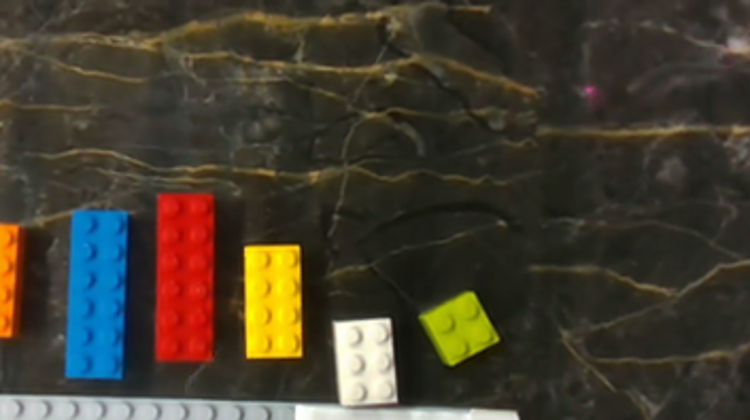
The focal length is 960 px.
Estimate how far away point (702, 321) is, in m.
0.283
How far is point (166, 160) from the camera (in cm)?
28.5
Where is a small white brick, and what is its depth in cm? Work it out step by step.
Location: (364, 342)
Edges: (363, 321), (368, 404)
Span in pixels = √((368 - 363)² + (404 - 321)²) = 83 px
Actual span ≈ 2.3 cm
Depth = focal length · actual span / span in pixels = 960 · 2.3 / 83 = 26.6 cm
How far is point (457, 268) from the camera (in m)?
0.284
